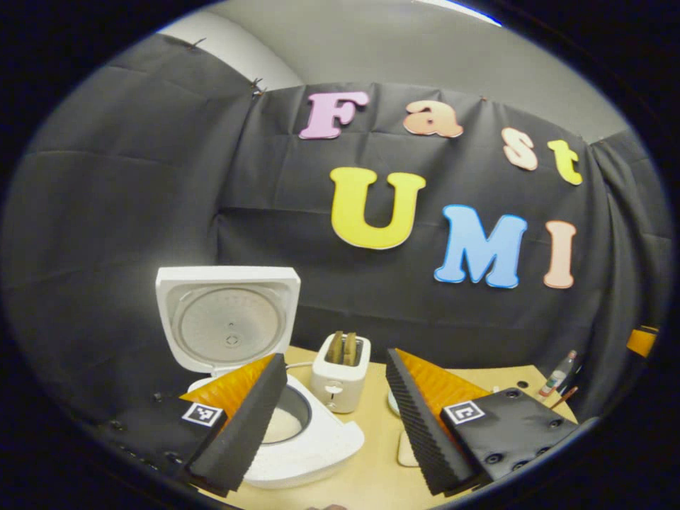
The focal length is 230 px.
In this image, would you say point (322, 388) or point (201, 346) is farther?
point (322, 388)

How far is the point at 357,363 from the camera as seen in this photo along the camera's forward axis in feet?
1.842

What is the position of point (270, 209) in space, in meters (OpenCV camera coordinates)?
(-0.303, -0.227, 0.934)

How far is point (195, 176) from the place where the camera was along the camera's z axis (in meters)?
0.796

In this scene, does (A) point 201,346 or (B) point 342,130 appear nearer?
(A) point 201,346

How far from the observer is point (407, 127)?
828 millimetres

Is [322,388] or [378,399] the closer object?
[322,388]

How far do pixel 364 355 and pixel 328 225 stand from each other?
0.561m

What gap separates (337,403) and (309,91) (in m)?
1.554

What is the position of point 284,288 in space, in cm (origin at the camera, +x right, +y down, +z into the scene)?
(-10.6, 7.3, 41.7)

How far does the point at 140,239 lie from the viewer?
603mm

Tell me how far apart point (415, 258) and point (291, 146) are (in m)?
0.786

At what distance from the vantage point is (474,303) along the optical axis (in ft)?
2.541

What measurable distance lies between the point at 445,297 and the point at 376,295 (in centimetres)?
28.1

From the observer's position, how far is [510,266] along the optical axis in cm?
71.6

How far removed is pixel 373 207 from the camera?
867mm

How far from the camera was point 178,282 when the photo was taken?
10.92 inches
